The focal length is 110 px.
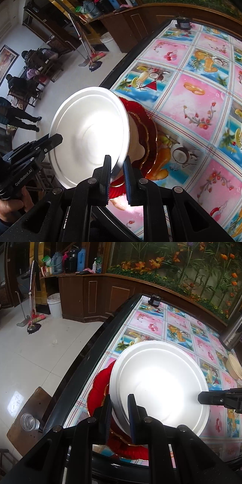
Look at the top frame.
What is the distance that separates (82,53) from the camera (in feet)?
8.015

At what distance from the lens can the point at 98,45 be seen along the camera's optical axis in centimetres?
188.7

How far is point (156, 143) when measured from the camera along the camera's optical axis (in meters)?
0.173

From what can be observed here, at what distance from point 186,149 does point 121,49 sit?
1.848m

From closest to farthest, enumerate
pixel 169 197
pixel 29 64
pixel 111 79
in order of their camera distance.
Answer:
pixel 169 197
pixel 111 79
pixel 29 64

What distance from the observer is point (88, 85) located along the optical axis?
5.508 ft

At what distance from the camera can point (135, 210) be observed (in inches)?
6.75

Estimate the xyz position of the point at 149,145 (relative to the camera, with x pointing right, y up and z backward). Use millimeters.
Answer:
(48, -41, -190)

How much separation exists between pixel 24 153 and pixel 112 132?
0.169m

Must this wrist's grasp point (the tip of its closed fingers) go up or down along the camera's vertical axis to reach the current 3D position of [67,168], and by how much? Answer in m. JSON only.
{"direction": "down", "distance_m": 0.032}

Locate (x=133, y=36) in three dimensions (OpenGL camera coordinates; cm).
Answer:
(17.9, 109.9, -118.8)

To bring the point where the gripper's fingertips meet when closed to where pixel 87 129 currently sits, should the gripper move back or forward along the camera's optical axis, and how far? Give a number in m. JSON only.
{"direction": "forward", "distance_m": 0.059}

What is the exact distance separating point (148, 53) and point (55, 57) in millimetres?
3054

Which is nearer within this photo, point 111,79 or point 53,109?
point 111,79

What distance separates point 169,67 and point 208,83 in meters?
0.115

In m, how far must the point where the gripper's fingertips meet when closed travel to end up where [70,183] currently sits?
0.085

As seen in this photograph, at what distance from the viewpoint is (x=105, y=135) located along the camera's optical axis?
0.168 m

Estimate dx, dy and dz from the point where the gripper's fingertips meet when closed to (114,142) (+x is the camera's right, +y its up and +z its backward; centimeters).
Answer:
(-0.3, 1.6, -2.8)

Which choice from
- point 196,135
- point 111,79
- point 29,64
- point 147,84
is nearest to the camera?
point 196,135

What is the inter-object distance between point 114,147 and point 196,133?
6.29 inches

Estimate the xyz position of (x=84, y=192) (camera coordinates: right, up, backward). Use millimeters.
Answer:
(-23, -45, -59)

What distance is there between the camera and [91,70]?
1832 mm

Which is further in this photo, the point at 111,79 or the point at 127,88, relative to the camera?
the point at 111,79

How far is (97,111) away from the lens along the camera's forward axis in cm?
17.4

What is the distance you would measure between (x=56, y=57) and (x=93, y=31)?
4.851 ft

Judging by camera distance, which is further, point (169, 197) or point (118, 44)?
point (118, 44)

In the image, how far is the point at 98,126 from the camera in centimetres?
17.7
